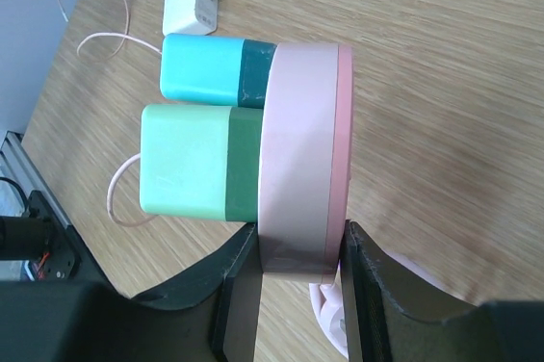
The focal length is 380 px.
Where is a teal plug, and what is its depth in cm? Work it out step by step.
Pixel: (199, 151)
Opposite edges: (196, 217), (202, 106)
Size in pixels = sqrt((202 - 196)^2 + (217 - 106)^2) = 111 px
Real size ≈ 3.9 cm
Distance = focal length * real size / size in pixels = 380 * 3.9 / 111 = 13.4 cm
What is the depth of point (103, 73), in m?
0.55
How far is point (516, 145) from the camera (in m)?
0.24
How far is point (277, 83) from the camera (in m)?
0.12
